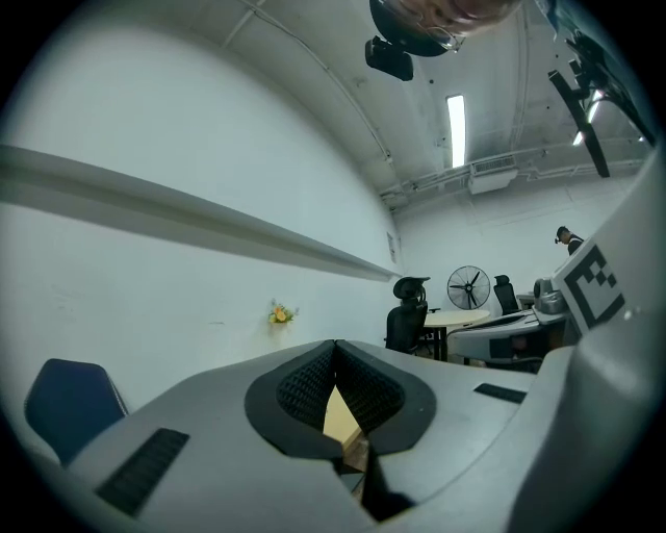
Query: From the camera's point of view, is the surface at (x=325, y=246) or the surface at (x=207, y=331) farther away?
Result: That would be the surface at (x=325, y=246).
Query: From where this photo was taken, how far away is the surface at (x=236, y=243)?
Result: I'd say 0.779 metres.
Query: Depth of the surface at (x=436, y=188) from the viewer?
Result: It's roughly 3.046 metres from the lens.
Query: what's the real distance the surface at (x=325, y=246) to the surface at (x=207, y=331)
Result: Around 0.942 metres.
Query: Can you measure the surface at (x=236, y=243) to the surface at (x=436, y=188)?
Result: Just about 4.035 metres.
